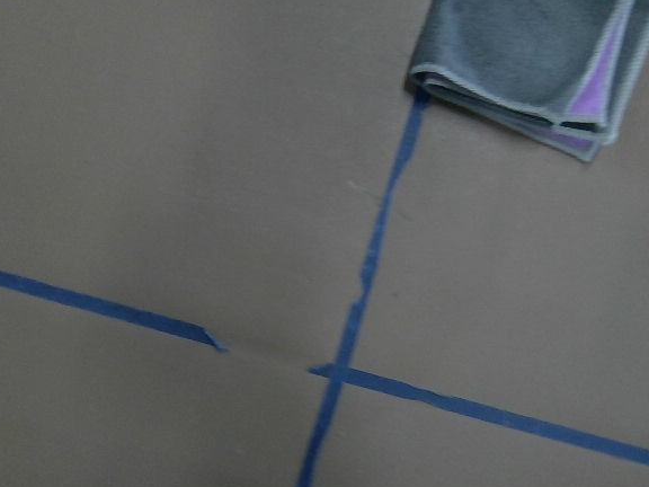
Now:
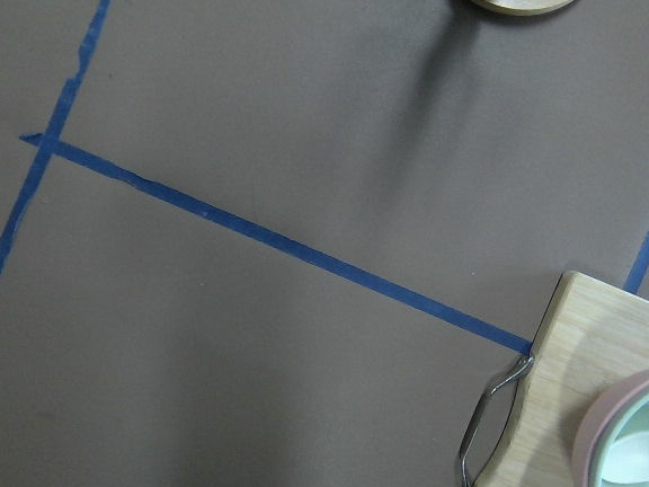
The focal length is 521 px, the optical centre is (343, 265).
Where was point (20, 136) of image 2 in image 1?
[310, 370]
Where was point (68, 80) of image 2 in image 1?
[353, 305]
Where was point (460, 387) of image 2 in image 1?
out of view
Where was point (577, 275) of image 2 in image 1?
out of view
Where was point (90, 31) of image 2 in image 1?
[370, 252]
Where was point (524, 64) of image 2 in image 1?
out of view
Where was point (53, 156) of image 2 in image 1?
[344, 385]
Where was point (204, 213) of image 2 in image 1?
[508, 425]
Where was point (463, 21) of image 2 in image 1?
out of view
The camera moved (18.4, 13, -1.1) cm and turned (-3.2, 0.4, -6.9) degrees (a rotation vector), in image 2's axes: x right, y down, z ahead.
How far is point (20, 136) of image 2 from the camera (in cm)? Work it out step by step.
Same point in image 1: (310, 370)
Lens distortion: small
Corrected for the turn = (310, 370) rotated by (3.2, -0.4, 6.9) degrees = (296, 335)
Shift in x = 296 - 20 = 276 px
Pixels from centre = 296 - 343 = -47 px
Depth = (focal length * move right - pixels from centre * move ahead) / shift = (521 * 18.4 - (-47) * (-1.1)) / 276 = (9586.4 - 51.7) / 276 = 9534.7 / 276 = 34.5 cm
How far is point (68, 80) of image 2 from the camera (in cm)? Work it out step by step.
Same point in image 1: (353, 305)
Lens distortion: small
Corrected for the turn = (353, 305) rotated by (3.2, -0.4, 6.9) degrees = (346, 277)
Shift in x = 346 - 68 = 278 px
Pixels from centre = 346 - 343 = 3 px
Depth = (focal length * move right - pixels from centre * move ahead) / shift = (521 * 18.4 - 3 * (-1.1)) / 278 = (9586.4 - (-3.3)) / 278 = 9589.7 / 278 = 34.5 cm
